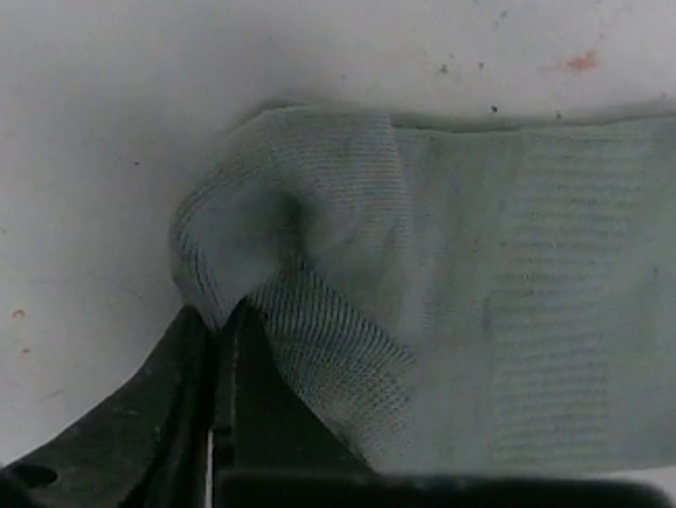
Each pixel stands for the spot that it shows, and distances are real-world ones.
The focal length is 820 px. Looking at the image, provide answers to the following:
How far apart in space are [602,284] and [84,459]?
122 millimetres

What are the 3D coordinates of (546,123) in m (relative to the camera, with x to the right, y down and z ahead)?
(0.038, -0.024, 0.155)

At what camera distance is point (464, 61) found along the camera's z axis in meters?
0.145

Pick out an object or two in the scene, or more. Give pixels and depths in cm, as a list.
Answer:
- grey sock (564, 282): 16.9 cm

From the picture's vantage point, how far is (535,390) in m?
0.177

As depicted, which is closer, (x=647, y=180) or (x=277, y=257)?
(x=277, y=257)

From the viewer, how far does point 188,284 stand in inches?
5.44

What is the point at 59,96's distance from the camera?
0.410ft

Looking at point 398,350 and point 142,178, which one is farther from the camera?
point 398,350

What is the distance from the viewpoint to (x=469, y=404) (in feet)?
0.565

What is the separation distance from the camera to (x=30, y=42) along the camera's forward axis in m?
0.120

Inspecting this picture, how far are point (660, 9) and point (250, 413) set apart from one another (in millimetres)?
110

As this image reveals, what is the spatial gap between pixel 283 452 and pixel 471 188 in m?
0.083

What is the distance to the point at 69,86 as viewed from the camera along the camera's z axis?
0.409ft

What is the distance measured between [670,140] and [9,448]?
138mm

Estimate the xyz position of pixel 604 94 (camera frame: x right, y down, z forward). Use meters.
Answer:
(0.049, -0.030, 0.157)

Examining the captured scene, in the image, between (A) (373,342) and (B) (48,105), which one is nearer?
(B) (48,105)

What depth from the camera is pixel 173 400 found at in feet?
0.320
